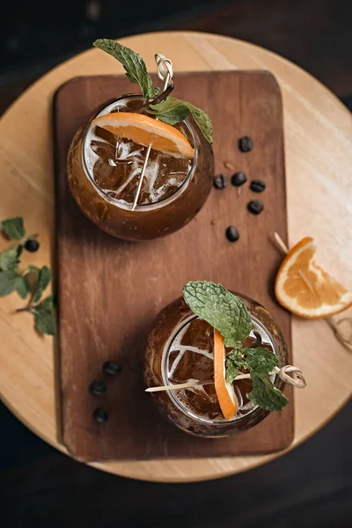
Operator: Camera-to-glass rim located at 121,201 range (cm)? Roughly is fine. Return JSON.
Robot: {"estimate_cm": 65}
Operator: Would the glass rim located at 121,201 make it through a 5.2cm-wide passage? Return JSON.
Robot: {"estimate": false}
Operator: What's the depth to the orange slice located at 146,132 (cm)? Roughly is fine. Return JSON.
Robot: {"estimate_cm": 63}
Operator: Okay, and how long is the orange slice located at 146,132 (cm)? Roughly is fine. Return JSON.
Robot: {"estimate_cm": 6}
